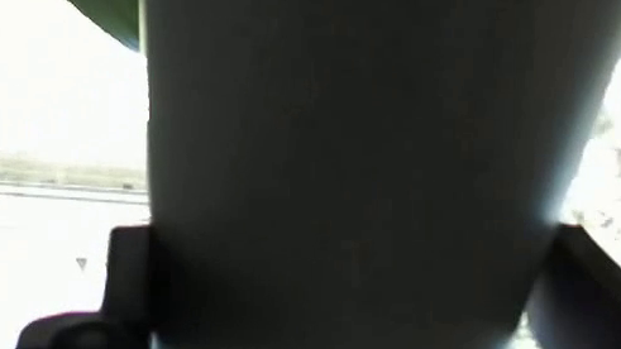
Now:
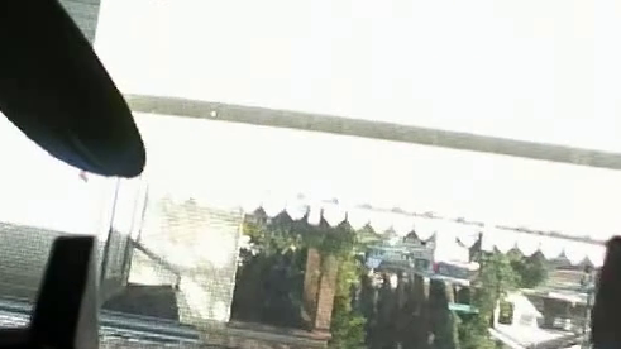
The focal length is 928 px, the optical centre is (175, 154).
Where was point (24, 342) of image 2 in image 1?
on the gripper
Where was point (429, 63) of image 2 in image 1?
out of view
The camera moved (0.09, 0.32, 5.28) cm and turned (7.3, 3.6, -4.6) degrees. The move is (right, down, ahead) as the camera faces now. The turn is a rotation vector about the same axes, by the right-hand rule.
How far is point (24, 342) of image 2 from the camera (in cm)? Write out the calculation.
In image 1: it moves with the camera, so can't triangulate
Depth by eye ≈ 11.9 cm
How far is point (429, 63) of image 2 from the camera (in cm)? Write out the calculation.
In image 1: out of view, so can't triangulate
Depth by eye ≈ 47.5 cm
